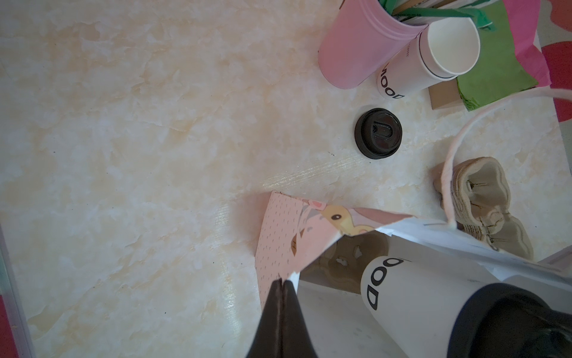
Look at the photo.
1. Estimate the left/right move needed to align the gripper with the black lid @ (378,126). Tell me briefly.
Approximately 0.183 m right.
2. Please give the three-axis offset from the jaws to the white cup @ (439,55). Tell me briefly.
That's 0.225 m right, 0.102 m up and 0.254 m forward.
3. Along the approach direction, how far is the black lid @ (378,126) past the fingertips? Tell me briefly.
The black lid @ (378,126) is 0.304 m ahead.
